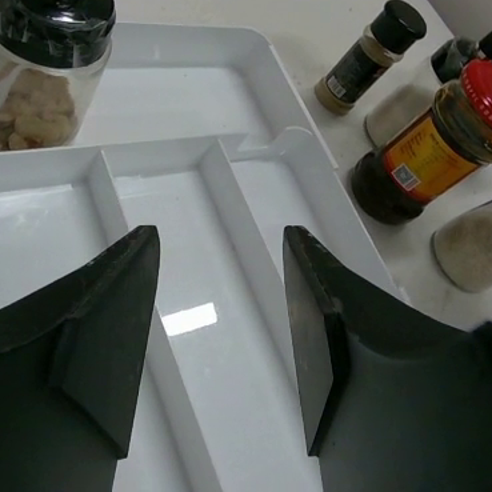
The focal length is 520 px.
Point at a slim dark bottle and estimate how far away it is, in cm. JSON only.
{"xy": [366, 64], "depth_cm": 43.7}
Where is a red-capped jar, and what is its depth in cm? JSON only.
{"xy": [446, 138], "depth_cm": 35.6}
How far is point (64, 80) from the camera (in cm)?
25.2
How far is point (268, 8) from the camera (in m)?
0.522
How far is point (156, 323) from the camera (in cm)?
27.0
